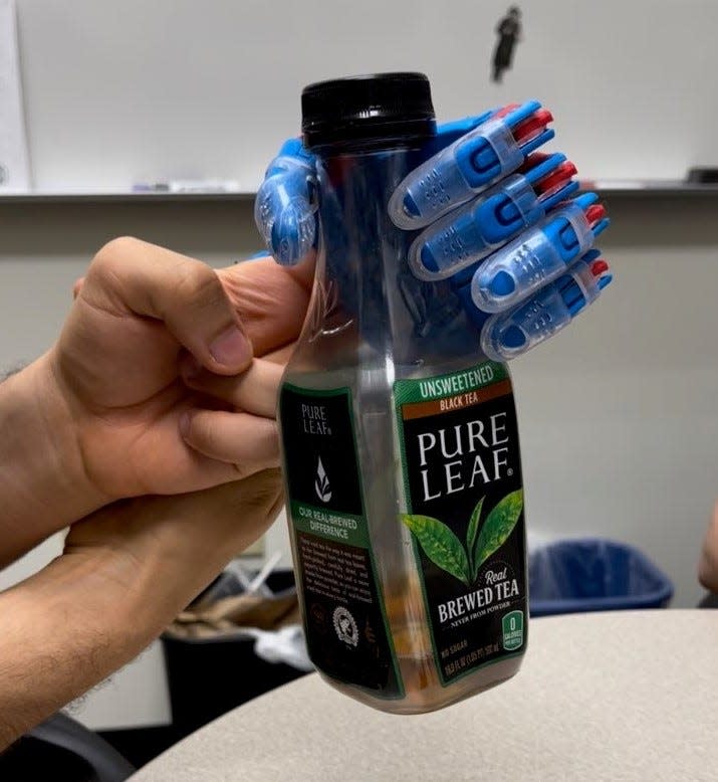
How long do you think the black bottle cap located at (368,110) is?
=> about 41mm
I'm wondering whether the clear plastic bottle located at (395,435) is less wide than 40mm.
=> no
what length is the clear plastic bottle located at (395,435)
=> about 207mm
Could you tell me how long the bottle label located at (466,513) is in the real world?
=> about 95mm
